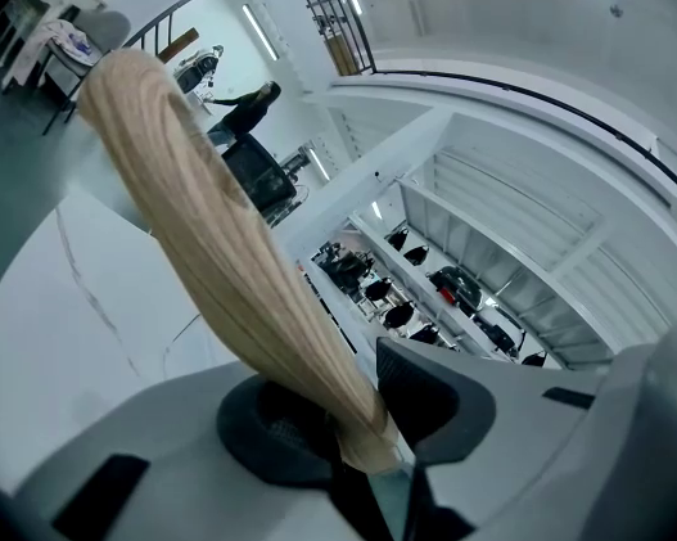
Input: Which of the two, pixel (451, 293) or pixel (281, 190), is further from the camera?
A. pixel (451, 293)
B. pixel (281, 190)
Output: B
Input: What's the camera's distance to pixel (499, 130)?
A. 1.31 metres
B. 0.93 metres
Output: B
Input: What distance is pixel (486, 125) from the camera at?
A. 2.16 metres
B. 0.99 metres
C. 10.32 metres
D. 4.72 metres
Output: B
Input: Pixel (215, 109) is how far from the camera?
A. 4.57 metres
B. 2.59 metres
Output: B
Input: Say the depth of pixel (346, 76).
A. 1.27 metres
B. 0.70 metres
C. 2.32 metres
Output: C
Input: Guess how far pixel (411, 202) is from the lens.
A. 0.63 metres
B. 1.34 metres
C. 2.84 metres
D. 6.03 metres
Output: B
